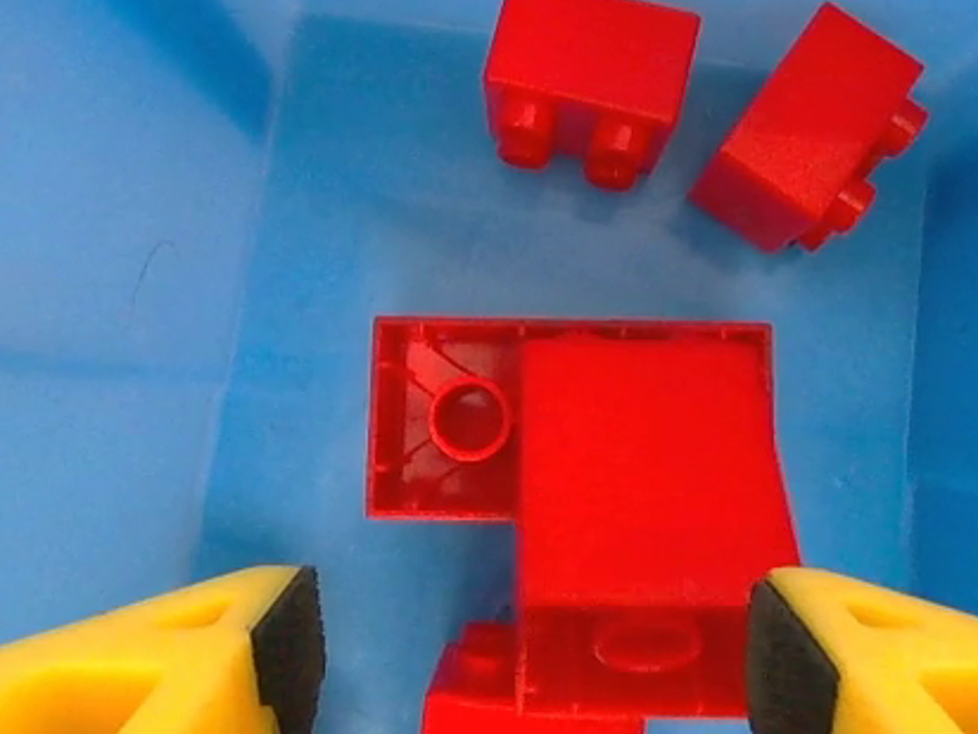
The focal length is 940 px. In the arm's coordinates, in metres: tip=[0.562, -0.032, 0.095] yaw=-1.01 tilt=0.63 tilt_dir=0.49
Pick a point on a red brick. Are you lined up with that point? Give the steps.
Red brick: at (642, 500)
Where the gripper would land, going straight down: (530, 588)
Gap right in the image ≈ 0.014 m
Gap up in the image ≈ 0.010 m
Image right, in the arm's axes = (cos(yaw), sin(yaw)) = (cos(-1.01), sin(-1.01)) = (0.532, -0.847)
Image up, in the arm's axes = (-sin(yaw), cos(yaw)) = (0.847, 0.532)
Move = gap right · image right + gap up · image up = 0.014 · (0.532, -0.847) + 0.010 · (0.847, 0.532) = (0.016, -0.007) m
Goal = tip + move = (0.562, -0.032) + (0.016, -0.007) = (0.578, -0.039) m
Distance to move = √(0.016² + (-0.007)²) = 0.017 m
Lined up (within 0.02 m)? 0.017 < 0.02, so yes
